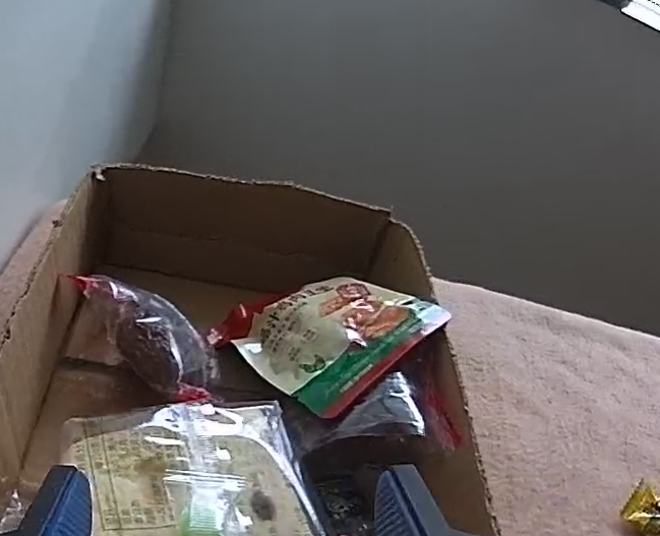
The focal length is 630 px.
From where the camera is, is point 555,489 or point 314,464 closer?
point 314,464

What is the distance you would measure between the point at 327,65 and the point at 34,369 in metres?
0.605

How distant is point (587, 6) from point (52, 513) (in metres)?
0.812

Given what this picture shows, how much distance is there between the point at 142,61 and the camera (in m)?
0.607

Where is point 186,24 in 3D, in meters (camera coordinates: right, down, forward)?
(-0.165, -0.299, 0.709)

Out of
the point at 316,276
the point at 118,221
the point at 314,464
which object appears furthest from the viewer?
the point at 316,276

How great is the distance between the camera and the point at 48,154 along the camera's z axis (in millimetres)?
376

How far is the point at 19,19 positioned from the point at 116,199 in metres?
0.110

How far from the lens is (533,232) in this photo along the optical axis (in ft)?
2.912

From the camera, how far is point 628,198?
858 mm

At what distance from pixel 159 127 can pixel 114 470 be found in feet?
2.190

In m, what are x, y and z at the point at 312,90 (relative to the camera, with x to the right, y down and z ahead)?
(-0.018, -0.223, 0.764)

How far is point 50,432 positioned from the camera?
0.769 feet

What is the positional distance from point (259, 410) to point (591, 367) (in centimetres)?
25.2

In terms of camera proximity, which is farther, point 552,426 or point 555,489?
point 552,426

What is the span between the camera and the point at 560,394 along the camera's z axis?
0.353 m

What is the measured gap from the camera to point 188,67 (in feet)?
2.431

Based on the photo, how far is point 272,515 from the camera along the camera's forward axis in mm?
195

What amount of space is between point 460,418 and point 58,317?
0.176m

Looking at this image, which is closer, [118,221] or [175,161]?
[118,221]

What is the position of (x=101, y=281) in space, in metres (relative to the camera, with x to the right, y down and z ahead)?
(-0.096, 0.005, 0.252)

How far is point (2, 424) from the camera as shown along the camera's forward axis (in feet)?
0.626

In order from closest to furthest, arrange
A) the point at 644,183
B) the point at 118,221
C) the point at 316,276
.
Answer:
1. the point at 118,221
2. the point at 316,276
3. the point at 644,183
